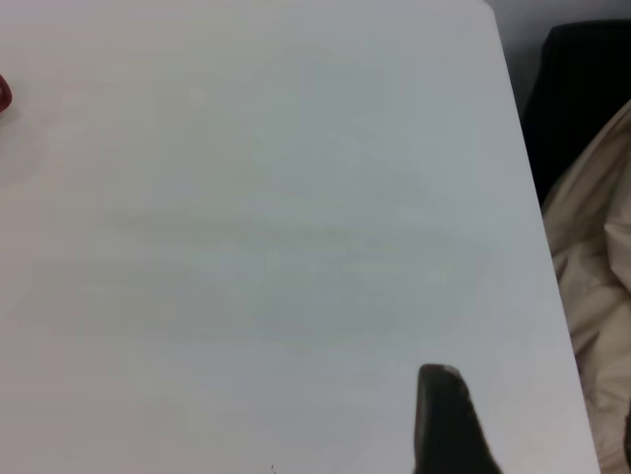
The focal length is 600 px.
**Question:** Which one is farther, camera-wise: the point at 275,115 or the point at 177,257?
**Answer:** the point at 275,115

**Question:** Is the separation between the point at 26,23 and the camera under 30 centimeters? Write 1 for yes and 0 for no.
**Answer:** 0

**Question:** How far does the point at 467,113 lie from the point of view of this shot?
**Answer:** Around 62.6 centimeters.

